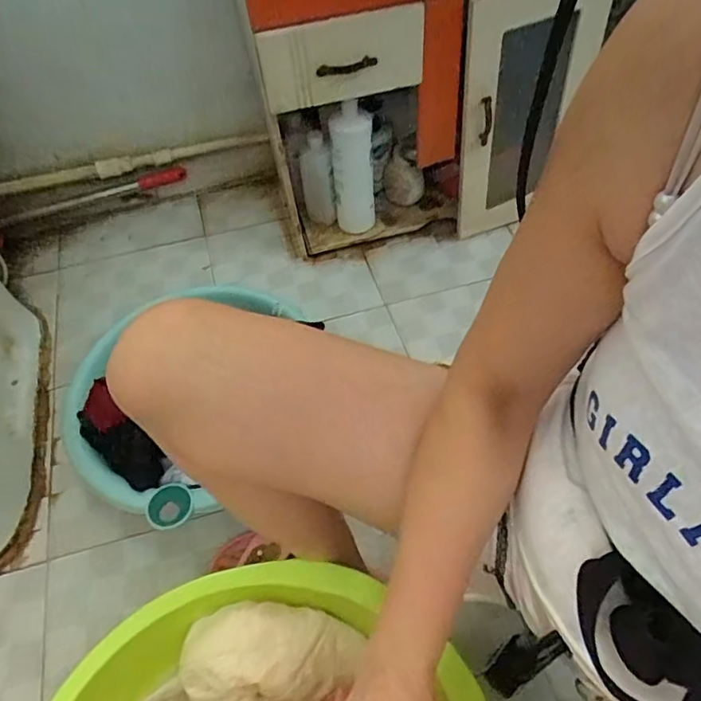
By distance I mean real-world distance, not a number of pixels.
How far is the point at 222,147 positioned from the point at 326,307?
388 mm

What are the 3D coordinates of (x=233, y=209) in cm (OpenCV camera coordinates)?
(-23.3, -28.2, 111.9)

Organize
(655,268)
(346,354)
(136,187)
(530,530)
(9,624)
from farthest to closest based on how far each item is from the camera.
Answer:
(136,187), (9,624), (346,354), (530,530), (655,268)

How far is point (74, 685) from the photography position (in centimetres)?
53.9

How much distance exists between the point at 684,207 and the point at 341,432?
29.3cm

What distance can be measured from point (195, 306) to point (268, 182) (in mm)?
815

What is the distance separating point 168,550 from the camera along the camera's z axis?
0.801m

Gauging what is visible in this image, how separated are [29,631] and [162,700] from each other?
23.7 cm

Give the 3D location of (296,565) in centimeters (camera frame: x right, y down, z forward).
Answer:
(-5.7, 23.0, 59.9)

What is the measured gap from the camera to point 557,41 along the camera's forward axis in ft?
2.582

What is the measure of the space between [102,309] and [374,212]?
1.720 feet

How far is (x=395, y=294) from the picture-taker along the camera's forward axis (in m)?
1.019

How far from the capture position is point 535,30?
762 mm

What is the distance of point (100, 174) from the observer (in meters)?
1.035

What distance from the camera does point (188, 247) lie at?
1091mm

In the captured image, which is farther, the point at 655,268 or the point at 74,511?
the point at 74,511

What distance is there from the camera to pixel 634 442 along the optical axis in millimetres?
280

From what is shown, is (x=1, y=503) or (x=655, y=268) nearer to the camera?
(x=655, y=268)

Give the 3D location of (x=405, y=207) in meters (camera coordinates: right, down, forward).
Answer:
(0.107, -0.276, 1.084)

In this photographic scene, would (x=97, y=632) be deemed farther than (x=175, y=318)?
Yes

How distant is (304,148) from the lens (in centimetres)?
93.8

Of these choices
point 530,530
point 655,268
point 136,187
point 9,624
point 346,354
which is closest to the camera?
point 655,268

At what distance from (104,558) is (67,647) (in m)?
0.113
